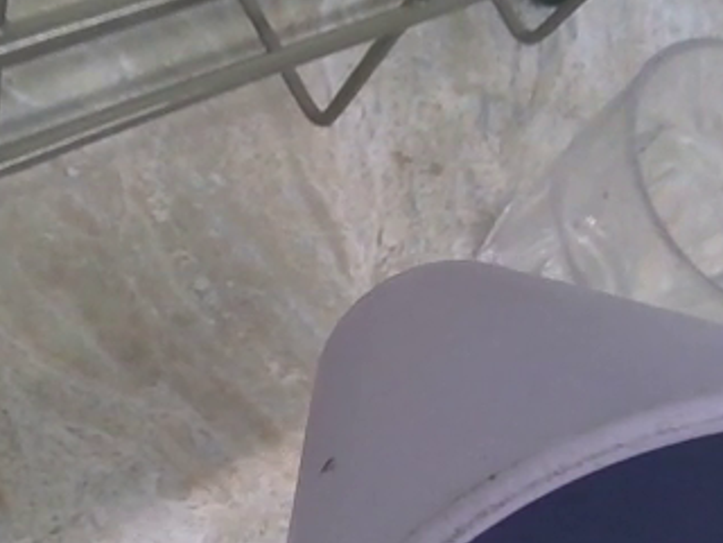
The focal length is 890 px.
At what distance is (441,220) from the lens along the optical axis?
1.042ft

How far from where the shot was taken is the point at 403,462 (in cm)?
8.4

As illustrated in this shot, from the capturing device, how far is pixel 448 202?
321 mm

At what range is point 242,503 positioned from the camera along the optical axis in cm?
25.3

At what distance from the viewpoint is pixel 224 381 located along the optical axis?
0.866 ft

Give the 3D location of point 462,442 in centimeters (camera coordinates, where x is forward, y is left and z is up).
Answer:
(7.9, -0.9, -1.5)

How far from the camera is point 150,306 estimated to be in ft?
0.86

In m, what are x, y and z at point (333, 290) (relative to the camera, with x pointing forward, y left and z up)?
(0.290, 0.010, -0.007)

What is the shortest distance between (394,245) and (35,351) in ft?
0.41

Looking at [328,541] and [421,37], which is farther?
[421,37]

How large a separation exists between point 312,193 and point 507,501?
9.41 inches

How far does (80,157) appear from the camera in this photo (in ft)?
0.89

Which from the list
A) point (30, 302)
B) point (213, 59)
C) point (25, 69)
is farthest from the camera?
point (213, 59)

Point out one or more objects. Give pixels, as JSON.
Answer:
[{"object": "lavender cup", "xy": [626, 498]}]

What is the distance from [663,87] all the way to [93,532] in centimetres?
20.4

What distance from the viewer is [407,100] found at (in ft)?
1.08

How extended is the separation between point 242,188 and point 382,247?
2.02 inches

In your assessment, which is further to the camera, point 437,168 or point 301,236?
point 437,168
